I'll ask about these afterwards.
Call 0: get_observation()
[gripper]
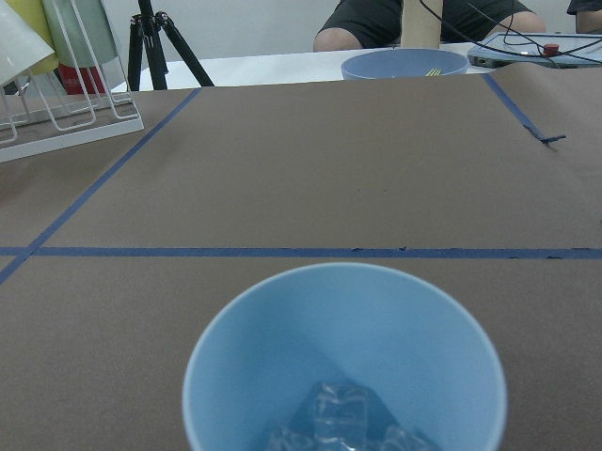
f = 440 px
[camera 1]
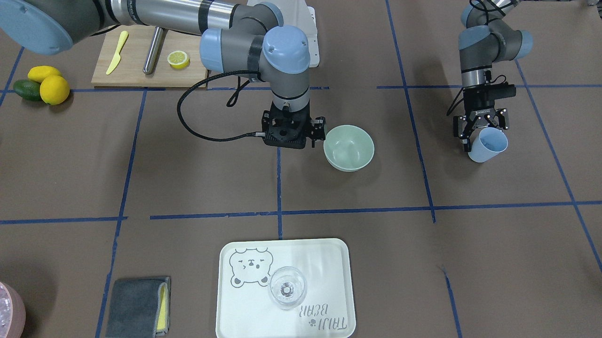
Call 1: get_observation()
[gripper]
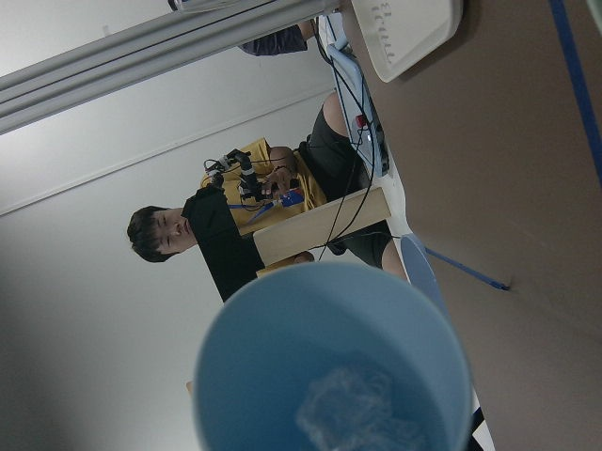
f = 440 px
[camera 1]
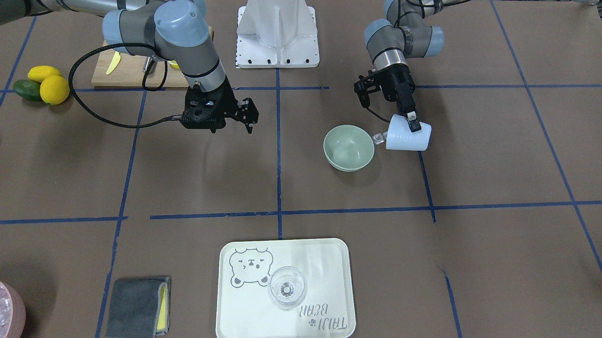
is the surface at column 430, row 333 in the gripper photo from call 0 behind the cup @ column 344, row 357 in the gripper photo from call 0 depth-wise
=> No
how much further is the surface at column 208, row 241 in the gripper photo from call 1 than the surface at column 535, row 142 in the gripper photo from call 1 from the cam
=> Around 918 millimetres, I think.
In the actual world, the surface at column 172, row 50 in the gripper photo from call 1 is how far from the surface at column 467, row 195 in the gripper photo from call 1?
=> Around 422 millimetres.
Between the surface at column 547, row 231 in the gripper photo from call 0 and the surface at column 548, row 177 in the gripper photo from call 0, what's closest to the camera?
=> The surface at column 547, row 231 in the gripper photo from call 0 is closer to the camera.
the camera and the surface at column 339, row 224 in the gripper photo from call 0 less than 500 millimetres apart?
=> Yes
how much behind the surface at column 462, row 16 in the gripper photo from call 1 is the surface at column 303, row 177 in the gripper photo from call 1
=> By about 1319 millimetres.
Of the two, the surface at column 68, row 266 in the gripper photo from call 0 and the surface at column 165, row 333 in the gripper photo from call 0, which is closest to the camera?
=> The surface at column 165, row 333 in the gripper photo from call 0, I think.
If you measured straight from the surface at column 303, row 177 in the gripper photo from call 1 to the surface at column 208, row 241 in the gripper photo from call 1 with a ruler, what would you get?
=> About 552 millimetres apart.
